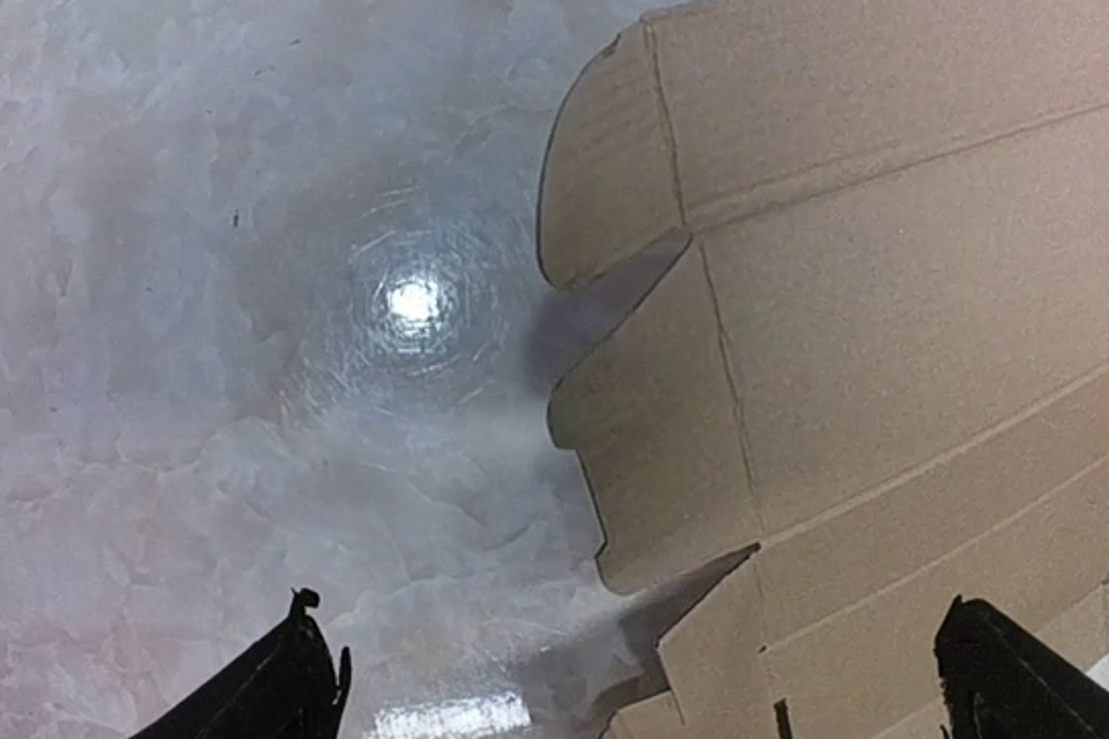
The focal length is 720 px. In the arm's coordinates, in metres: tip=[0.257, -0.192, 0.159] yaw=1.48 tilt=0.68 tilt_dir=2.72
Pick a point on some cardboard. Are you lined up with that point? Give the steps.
Cardboard: pixel (913, 378)
Where the gripper would land if lowered straight down: (522, 525)
Gap right in the picture ≈ 0.098 m
Gap up in the picture ≈ 0.043 m
Picture right, in the arm's axes = (cos(yaw), sin(yaw)) = (cos(1.48), sin(1.48)) = (0.091, 0.996)
Picture up, in the arm's axes = (-sin(yaw), cos(yaw)) = (-0.996, 0.091)
Move = gap right · picture right + gap up · picture up = 0.098 · (0.091, 0.996) + 0.043 · (-0.996, 0.091) = (-0.034, 0.102) m
Target = tip + move = (0.257, -0.192) + (-0.034, 0.102) = (0.223, -0.090) m
Length of the move = √((-0.034)² + 0.102²) = 0.108 m
Lined up (within 0.02 m)? 0.108 ≥ 0.02, so no
